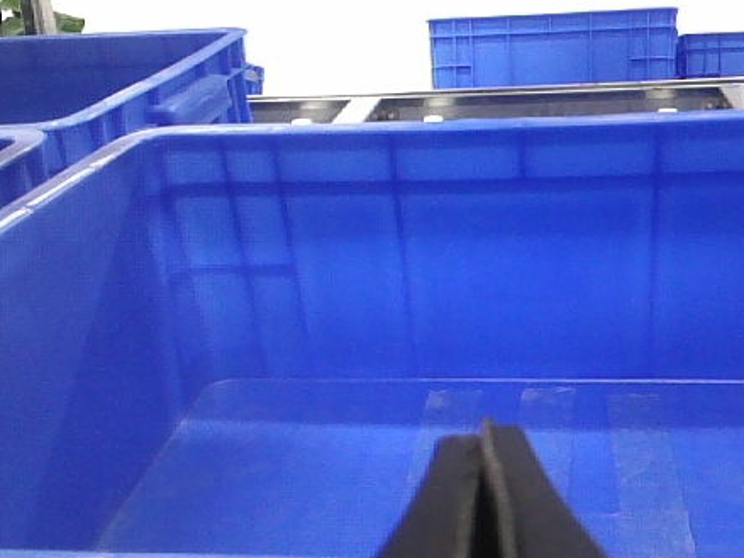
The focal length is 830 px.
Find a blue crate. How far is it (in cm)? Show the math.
Pixel: (600, 46)
Opposite edges: (433, 55), (675, 42)
Apparent size = √((675 − 433)² + (55 − 42)²) = 242 px
True size ≈ 41.8 cm
Depth = focal length × true size ÷ apparent size = 830 × 41.8 ÷ 242 = 143.4 cm
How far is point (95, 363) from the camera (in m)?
0.40
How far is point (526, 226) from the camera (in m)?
0.46
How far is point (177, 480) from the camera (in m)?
0.44
